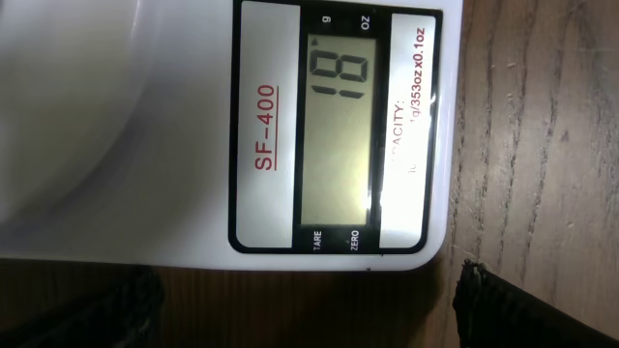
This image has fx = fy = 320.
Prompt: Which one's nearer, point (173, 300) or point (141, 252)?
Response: point (141, 252)

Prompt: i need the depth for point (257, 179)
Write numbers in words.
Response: nine centimetres

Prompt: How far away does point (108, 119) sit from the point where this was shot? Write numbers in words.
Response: eight centimetres

